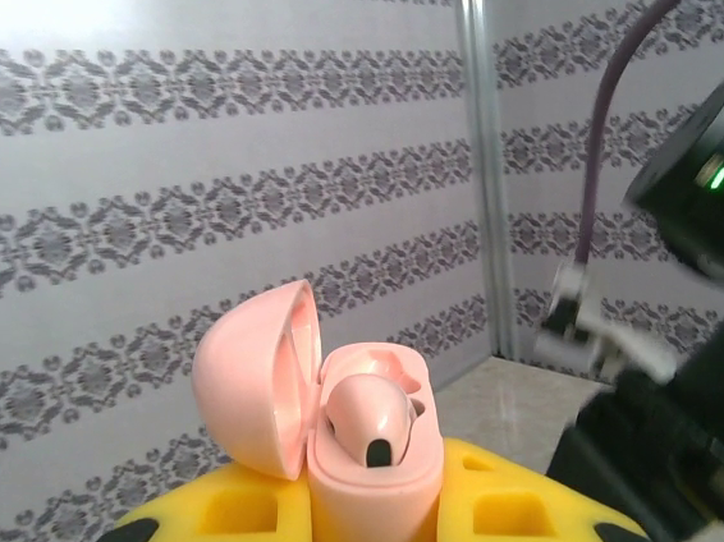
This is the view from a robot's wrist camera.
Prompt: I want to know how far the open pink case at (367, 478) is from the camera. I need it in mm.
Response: 65mm

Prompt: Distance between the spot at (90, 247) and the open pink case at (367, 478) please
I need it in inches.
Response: 19.7in

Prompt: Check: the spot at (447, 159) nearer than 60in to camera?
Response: Yes

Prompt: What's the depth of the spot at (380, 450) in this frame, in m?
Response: 0.068m

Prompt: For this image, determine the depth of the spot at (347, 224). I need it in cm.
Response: 68.8cm

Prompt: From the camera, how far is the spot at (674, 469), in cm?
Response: 19.2cm

